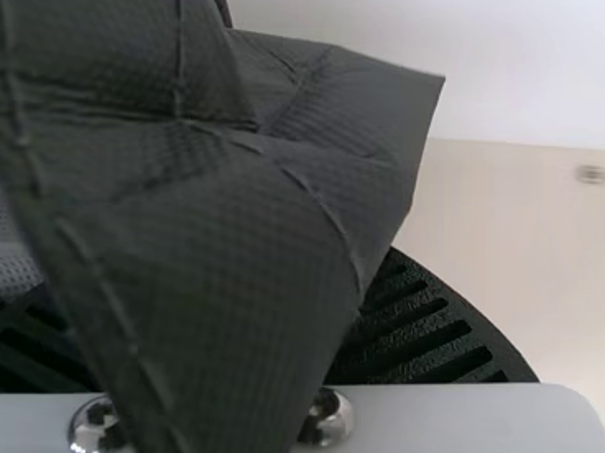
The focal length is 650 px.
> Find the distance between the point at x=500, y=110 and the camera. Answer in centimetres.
40.9 centimetres
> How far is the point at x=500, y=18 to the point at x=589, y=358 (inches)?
7.8 inches
